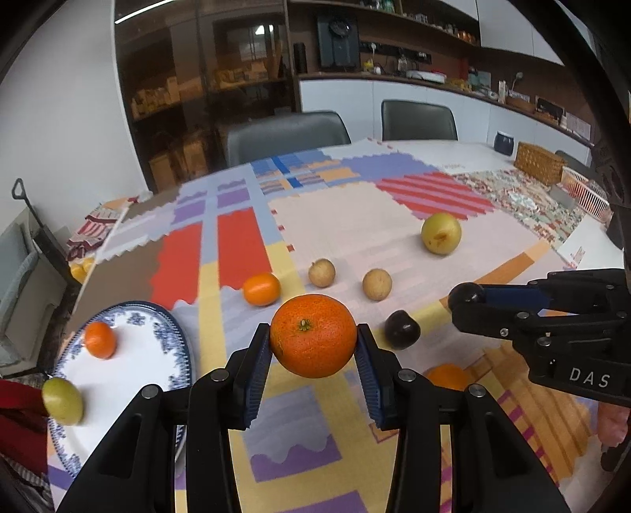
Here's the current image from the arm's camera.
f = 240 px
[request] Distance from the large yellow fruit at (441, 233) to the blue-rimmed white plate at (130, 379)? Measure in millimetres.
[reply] 341 mm
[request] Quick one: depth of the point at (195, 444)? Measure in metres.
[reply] 0.045 m
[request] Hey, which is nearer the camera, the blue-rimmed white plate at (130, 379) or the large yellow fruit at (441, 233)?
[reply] The blue-rimmed white plate
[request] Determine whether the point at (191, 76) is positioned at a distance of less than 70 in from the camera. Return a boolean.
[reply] True
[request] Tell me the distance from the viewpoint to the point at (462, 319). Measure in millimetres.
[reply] 125 mm
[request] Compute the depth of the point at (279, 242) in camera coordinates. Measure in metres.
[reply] 0.297 m
